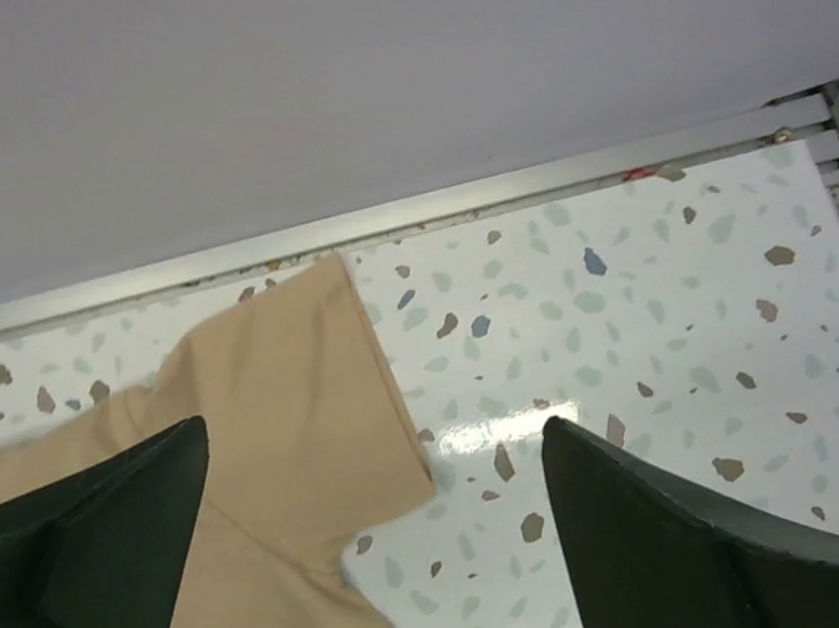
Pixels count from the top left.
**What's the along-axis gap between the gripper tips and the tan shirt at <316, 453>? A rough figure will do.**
5 in.

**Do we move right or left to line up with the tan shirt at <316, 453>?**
Left.

